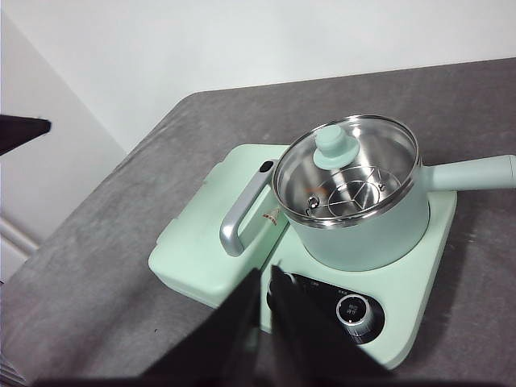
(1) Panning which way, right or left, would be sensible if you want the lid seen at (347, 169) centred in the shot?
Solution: Right
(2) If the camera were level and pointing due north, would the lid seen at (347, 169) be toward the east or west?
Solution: East
